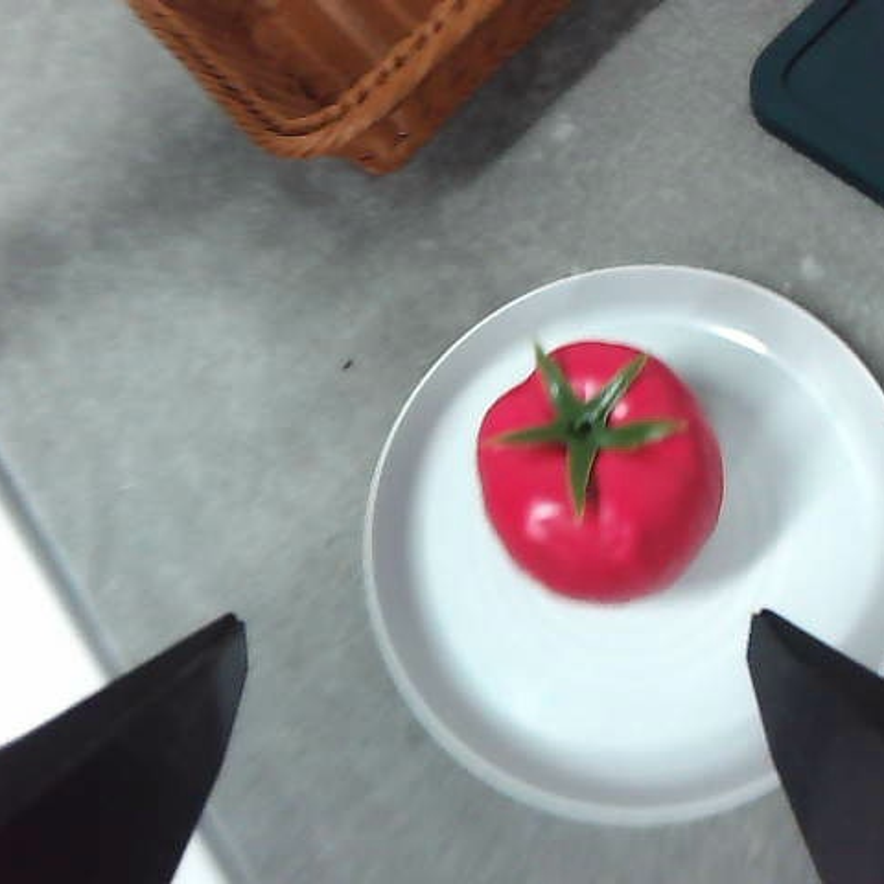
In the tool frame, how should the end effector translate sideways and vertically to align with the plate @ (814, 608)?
Go 10.1 cm right and 7.4 cm down.
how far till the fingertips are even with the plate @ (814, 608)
I'd say 12.4 cm.
